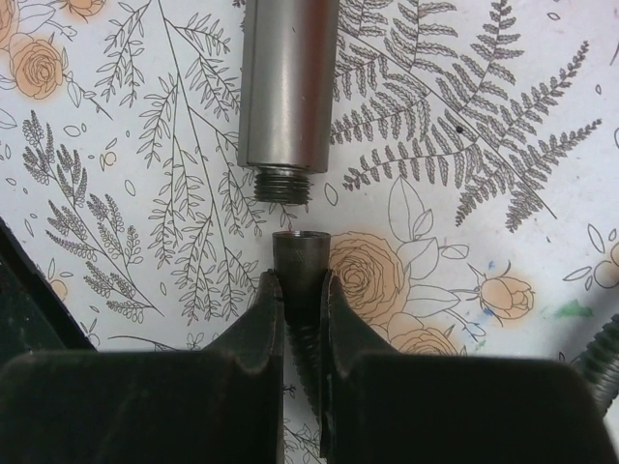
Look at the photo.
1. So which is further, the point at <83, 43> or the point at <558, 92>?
Farther: the point at <83, 43>
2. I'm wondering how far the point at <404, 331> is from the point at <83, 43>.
That's roughly 188 mm.
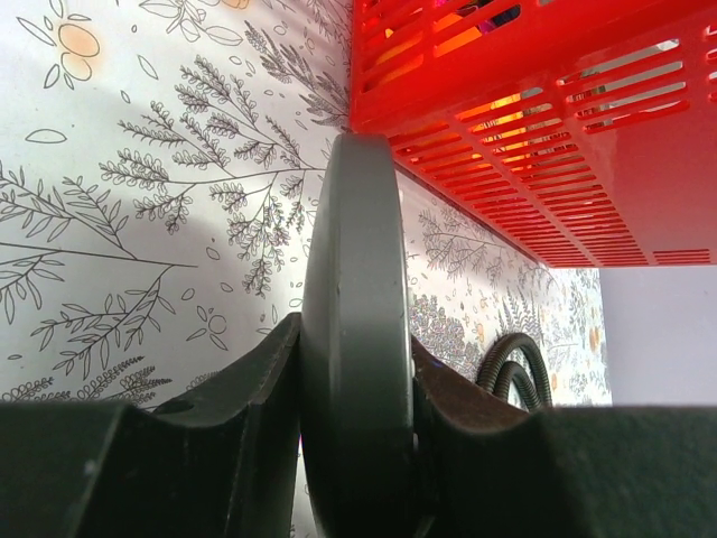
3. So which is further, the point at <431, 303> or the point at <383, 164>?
Farther: the point at <431, 303>
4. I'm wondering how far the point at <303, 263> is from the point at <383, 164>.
That's roughly 134 mm.
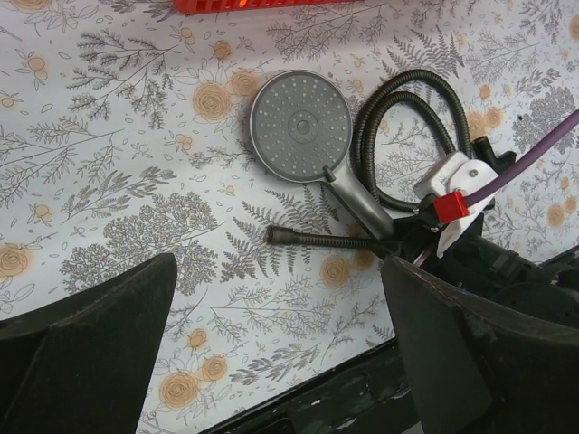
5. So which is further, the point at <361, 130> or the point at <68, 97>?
Farther: the point at <361, 130>
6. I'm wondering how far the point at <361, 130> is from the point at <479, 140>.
That's roughly 187 mm.
